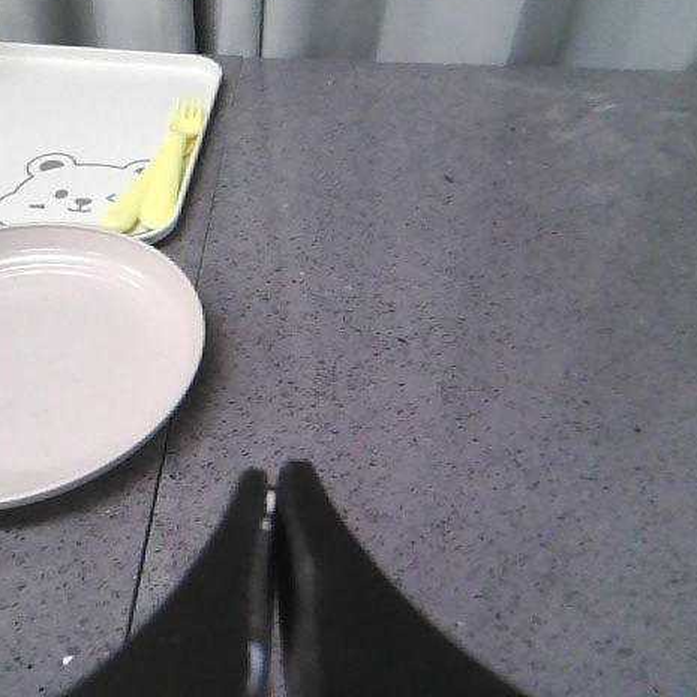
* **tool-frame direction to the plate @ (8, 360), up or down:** down
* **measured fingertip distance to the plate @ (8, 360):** 33 centimetres
